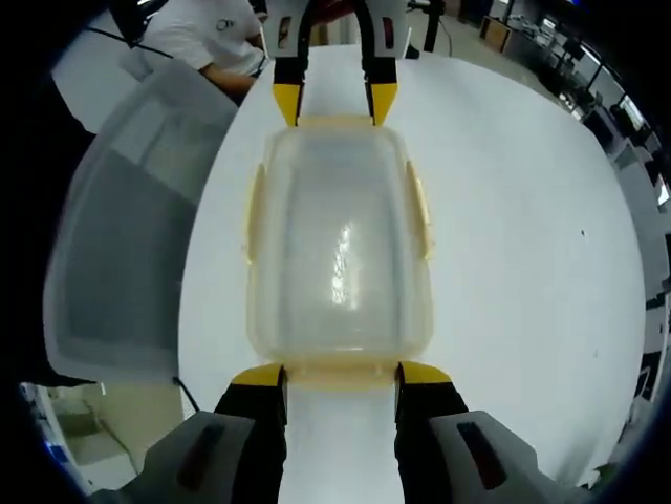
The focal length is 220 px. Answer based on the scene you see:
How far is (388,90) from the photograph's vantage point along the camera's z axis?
132mm

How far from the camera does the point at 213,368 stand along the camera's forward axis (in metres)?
0.187

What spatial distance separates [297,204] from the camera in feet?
0.618

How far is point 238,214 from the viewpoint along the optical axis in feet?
0.760

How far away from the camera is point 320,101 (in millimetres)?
280

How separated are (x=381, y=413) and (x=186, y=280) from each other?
0.252 meters

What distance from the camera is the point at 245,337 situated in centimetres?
19.5

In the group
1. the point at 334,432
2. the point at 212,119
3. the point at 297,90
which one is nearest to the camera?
the point at 297,90

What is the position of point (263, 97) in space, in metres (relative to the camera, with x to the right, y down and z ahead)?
(-0.132, -0.283, 0.297)

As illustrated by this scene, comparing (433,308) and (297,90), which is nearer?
(297,90)

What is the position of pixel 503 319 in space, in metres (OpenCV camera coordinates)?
(0.176, 0.065, 0.183)

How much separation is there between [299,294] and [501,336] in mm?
210

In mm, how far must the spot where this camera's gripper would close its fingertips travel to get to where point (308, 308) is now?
52

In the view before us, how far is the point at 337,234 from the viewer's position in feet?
0.584

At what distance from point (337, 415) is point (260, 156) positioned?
0.306m

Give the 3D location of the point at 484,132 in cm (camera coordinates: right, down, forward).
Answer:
(23.1, -20.0, 25.4)

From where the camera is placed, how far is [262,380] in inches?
3.29

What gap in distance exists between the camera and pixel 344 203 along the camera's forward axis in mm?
185

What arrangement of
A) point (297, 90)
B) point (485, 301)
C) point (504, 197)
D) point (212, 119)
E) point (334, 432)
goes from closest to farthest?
point (297, 90), point (334, 432), point (485, 301), point (504, 197), point (212, 119)

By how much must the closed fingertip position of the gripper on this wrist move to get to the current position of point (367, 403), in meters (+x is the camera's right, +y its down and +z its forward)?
(0.015, 0.078, 0.045)

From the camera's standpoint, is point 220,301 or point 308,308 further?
point 220,301

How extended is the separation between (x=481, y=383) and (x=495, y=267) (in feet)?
0.413

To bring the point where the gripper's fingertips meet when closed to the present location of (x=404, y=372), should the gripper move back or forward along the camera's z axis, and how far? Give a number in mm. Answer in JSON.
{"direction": "back", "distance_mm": 37}

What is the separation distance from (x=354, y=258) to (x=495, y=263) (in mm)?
162

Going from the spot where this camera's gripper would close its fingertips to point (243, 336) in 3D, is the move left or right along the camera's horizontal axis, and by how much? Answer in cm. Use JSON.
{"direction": "left", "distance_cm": 10.5}

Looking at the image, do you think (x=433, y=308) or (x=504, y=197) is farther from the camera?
(x=504, y=197)

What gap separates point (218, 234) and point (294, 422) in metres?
0.216
